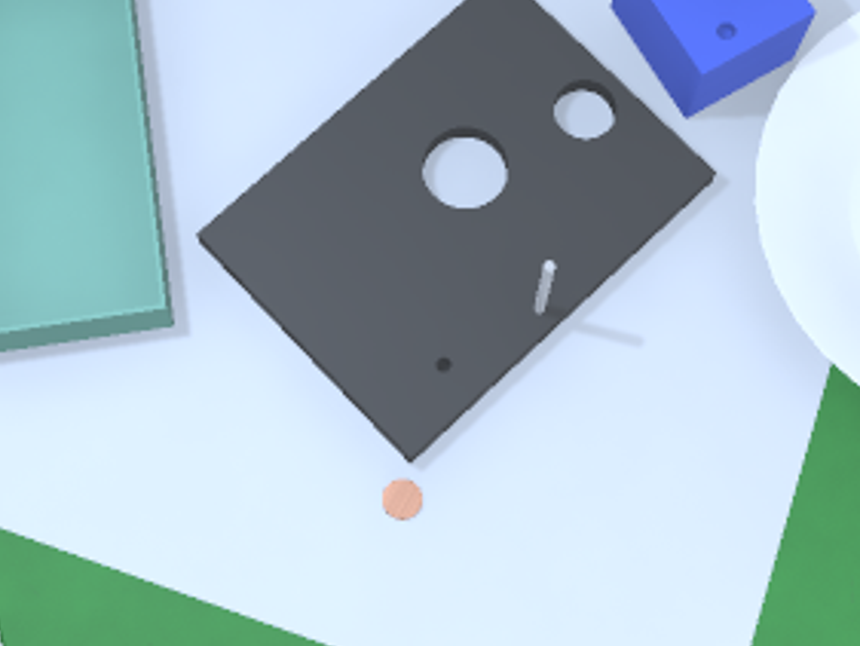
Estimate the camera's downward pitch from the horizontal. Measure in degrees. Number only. 75
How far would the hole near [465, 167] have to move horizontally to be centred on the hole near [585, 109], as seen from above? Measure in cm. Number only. 7
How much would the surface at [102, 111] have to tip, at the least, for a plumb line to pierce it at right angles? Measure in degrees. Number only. 0
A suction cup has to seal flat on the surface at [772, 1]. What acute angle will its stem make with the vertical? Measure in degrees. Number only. 0
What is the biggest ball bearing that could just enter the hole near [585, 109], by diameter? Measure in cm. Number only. 3
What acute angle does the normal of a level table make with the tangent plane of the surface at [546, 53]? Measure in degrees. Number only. 90
